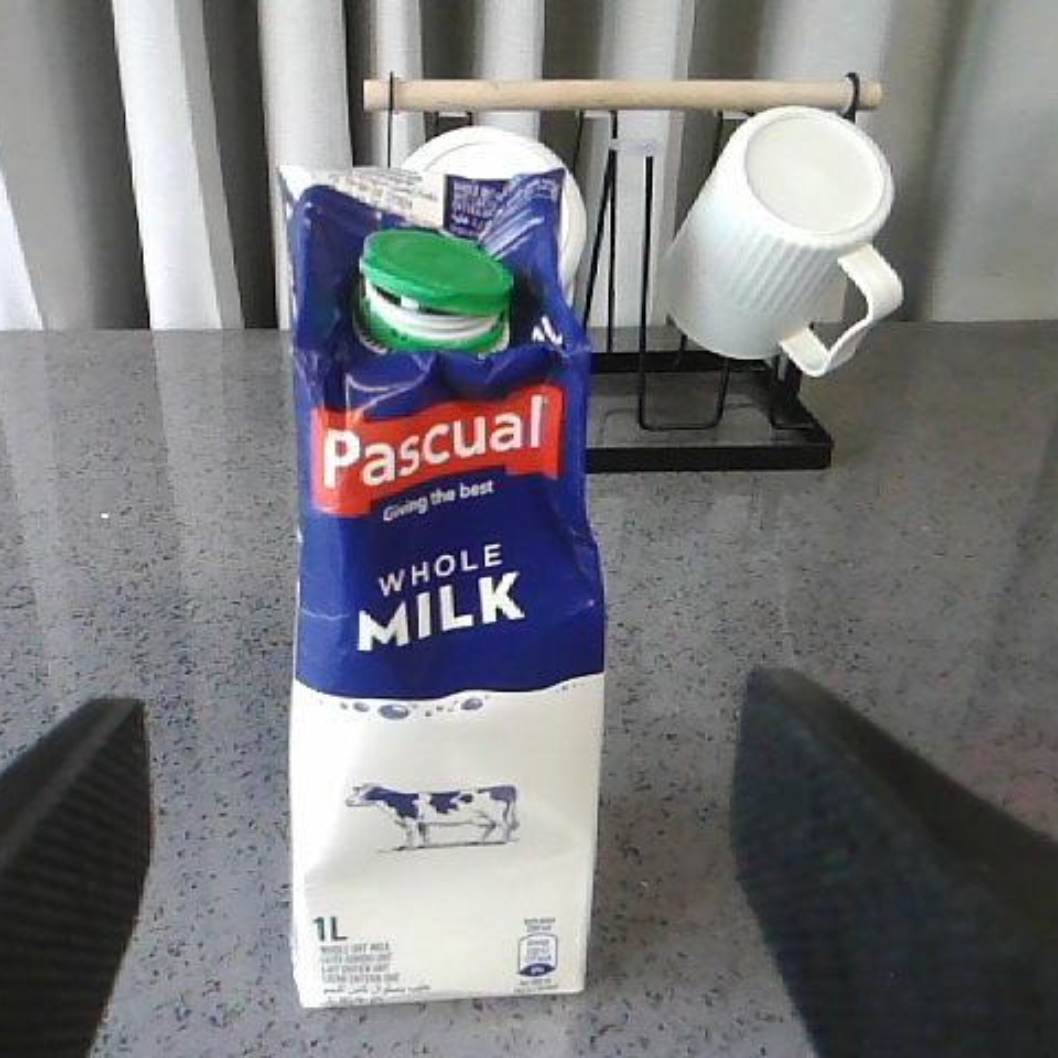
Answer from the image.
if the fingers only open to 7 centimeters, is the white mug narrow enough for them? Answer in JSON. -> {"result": false}
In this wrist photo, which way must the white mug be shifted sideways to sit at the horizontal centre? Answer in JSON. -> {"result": "left"}
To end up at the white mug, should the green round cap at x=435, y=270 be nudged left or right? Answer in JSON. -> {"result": "right"}
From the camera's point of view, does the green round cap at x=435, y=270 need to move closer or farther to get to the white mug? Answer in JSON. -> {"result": "farther"}
